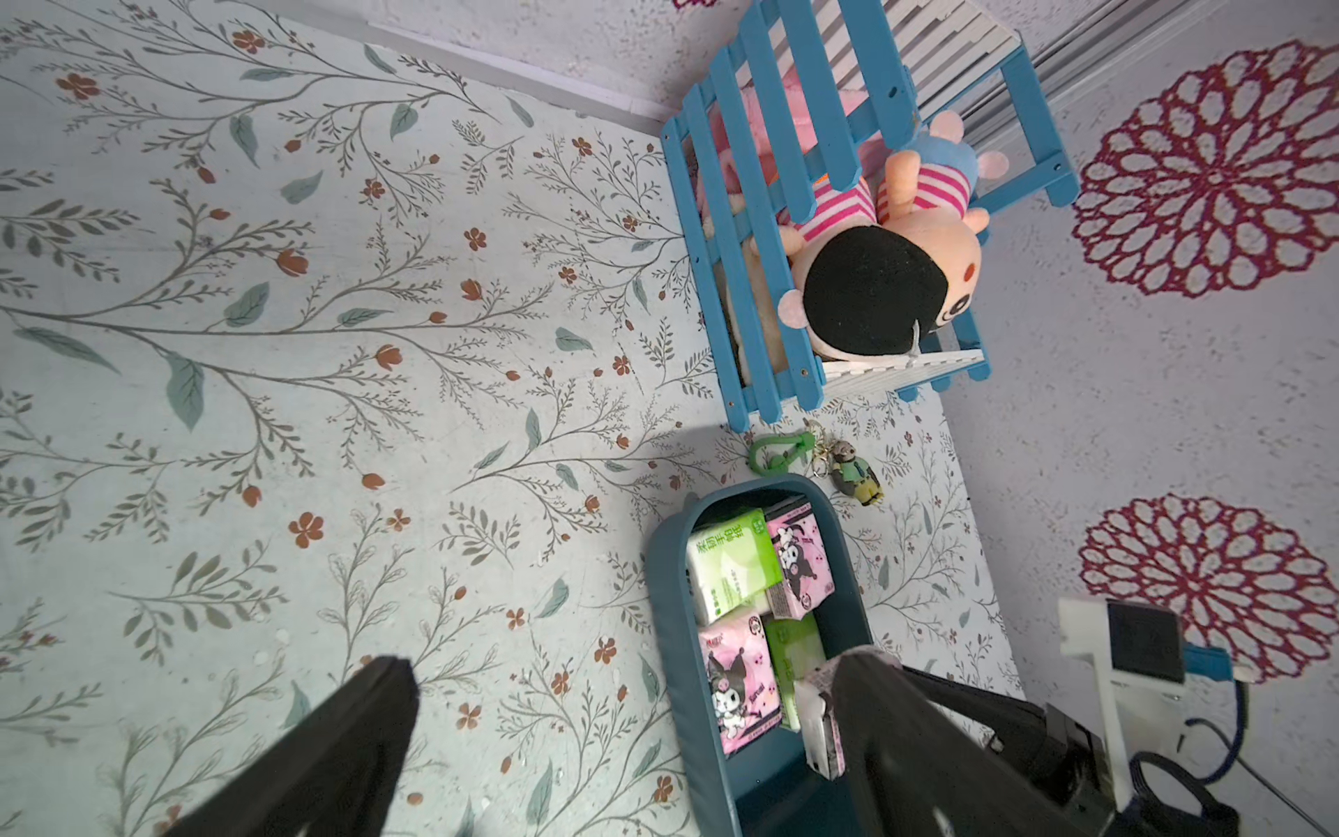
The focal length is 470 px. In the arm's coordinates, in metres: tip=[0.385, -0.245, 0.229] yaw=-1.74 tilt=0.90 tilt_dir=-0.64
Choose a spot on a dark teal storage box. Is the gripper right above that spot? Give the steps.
Dark teal storage box: at (755, 792)
Where the gripper would land: (450, 609)
Offset right in the image ≈ 0.233 m
Offset up in the image ≈ -0.131 m
Image right, in the arm's axes = (cos(yaw), sin(yaw)) = (cos(-1.74), sin(-1.74)) = (-0.168, -0.986)
Image up, in the arm's axes = (-sin(yaw), cos(yaw)) = (0.986, -0.168)
Move = offset right · image right + offset up · image up = 0.233 · (-0.168, -0.986) + (-0.131) · (0.986, -0.168) = (-0.168, -0.208) m
Goal = tip + move = (0.385, -0.245) + (-0.168, -0.208) = (0.217, -0.453) m
Distance to move = √((-0.168)² + (-0.208)²) = 0.267 m
Lined up (within 0.02 m)? 0.267 ≥ 0.02, so no
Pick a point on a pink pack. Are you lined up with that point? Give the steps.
Pink pack: at (741, 678)
Where the gripper would land: (450, 609)
Offset right in the image ≈ 0.175 m
Offset up in the image ≈ -0.043 m
Image right, in the arm's axes = (cos(yaw), sin(yaw)) = (cos(-1.74), sin(-1.74)) = (-0.168, -0.986)
Image up, in the arm's axes = (-sin(yaw), cos(yaw)) = (0.986, -0.168)
Move = offset right · image right + offset up · image up = 0.175 · (-0.168, -0.986) + (-0.043) · (0.986, -0.168) = (-0.072, -0.165) m
Goal = tip + move = (0.385, -0.245) + (-0.072, -0.165) = (0.313, -0.410) m
Distance to move = √((-0.072)² + (-0.165)²) = 0.180 m
Lined up (within 0.02 m)? 0.180 ≥ 0.02, so no
